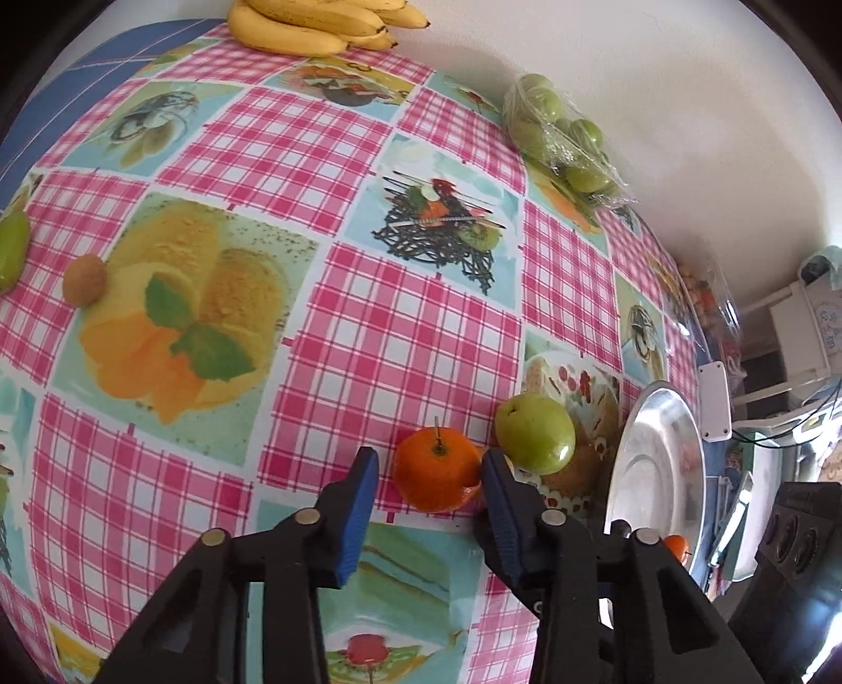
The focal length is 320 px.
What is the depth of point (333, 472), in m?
0.13
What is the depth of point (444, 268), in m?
0.19
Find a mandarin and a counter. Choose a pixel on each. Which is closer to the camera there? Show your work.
Mandarin: at (438, 469), depth ≈ 11.9 cm
Counter: at (368, 337), depth ≈ 15.5 cm
Comparison: 11.9 < 15.5
Answer: mandarin
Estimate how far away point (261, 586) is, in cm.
10.3
